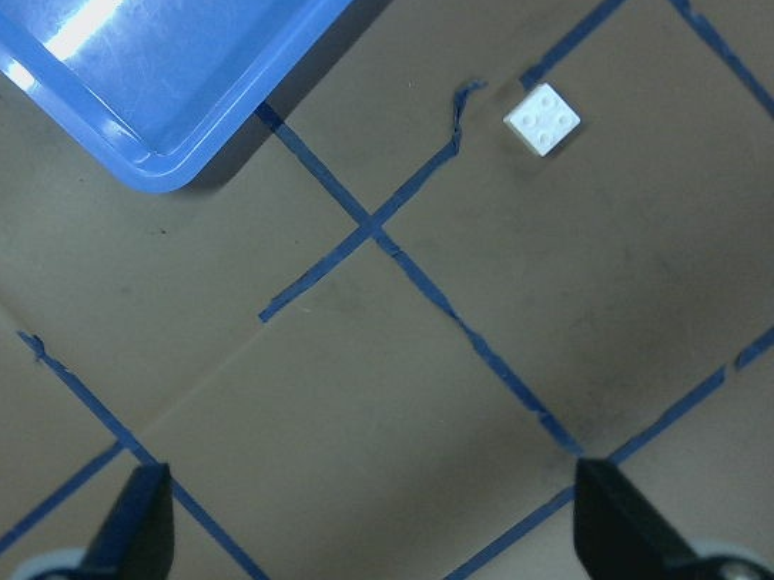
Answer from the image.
As the wrist camera sees it, which direction, right or left, brings the gripper toward contact with the white block near column 543, row 117?
Answer:
Right
Which direction, right or left, would you tug the blue tray near column 148, row 17 to get it farther from the middle of the image?
Answer:
Left
